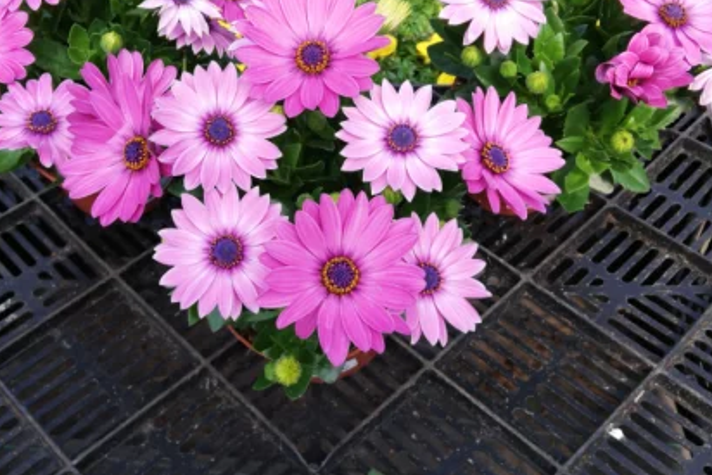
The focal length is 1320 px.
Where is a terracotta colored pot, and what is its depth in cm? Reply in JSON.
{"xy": [349, 363], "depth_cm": 80.5}
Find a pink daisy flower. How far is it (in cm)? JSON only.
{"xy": [343, 273], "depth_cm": 67.8}
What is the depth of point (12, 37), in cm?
77.4
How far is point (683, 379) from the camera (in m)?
0.805
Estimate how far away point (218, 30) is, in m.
0.813
